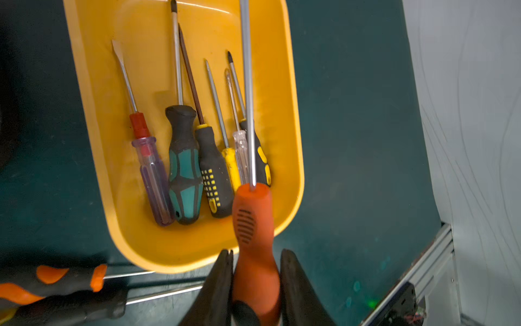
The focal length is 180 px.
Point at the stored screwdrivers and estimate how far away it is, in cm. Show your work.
Location: (185, 169)
Endpoints: (165, 112), (194, 111)
Size in pixels = √((194 − 165)² + (112 − 111)²) = 29 px
Physical size ≈ 2.7 cm
Distance from the camera = focal length × physical size / size in pixels = 180 × 2.7 / 29 = 16.8 cm
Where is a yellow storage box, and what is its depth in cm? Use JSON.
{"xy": [168, 254], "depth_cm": 14.7}
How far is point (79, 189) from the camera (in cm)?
16.2
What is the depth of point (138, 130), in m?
0.166
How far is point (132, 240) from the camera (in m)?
0.133
